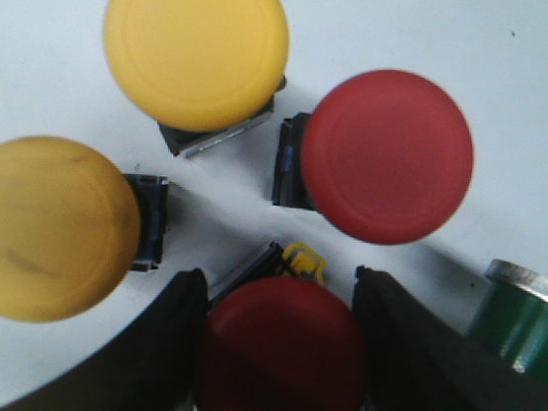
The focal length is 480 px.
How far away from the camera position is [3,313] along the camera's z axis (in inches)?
3.85

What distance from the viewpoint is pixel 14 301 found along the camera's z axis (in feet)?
0.316

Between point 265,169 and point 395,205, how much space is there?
0.080m

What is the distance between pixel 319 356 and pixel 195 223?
8.4 cm

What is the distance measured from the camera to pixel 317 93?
0.581 ft

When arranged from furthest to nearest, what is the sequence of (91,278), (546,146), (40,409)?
1. (546,146)
2. (91,278)
3. (40,409)

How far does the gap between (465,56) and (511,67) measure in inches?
0.73

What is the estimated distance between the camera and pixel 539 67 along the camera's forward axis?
0.187 meters

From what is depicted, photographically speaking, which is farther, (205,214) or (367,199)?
(205,214)

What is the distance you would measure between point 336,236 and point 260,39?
96 mm

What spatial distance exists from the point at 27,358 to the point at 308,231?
106 millimetres

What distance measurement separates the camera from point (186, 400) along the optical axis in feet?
0.345

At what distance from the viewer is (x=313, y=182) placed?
0.334ft

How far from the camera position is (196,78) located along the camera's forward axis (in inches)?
3.84

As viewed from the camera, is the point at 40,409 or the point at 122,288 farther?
the point at 122,288

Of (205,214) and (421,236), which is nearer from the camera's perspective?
(421,236)

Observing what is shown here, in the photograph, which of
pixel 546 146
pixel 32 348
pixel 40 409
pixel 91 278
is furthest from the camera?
pixel 546 146

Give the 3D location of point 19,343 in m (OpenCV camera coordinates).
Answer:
(-0.086, 0.047, 0.167)

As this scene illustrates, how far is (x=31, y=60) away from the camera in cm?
16.7

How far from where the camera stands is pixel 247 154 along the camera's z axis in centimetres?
17.5

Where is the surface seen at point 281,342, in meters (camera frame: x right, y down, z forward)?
(0.002, 0.029, 0.102)

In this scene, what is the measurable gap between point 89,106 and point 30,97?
0.020 m

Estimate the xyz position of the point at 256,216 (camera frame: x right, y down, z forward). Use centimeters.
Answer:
(-0.6, 0.4, 17.5)
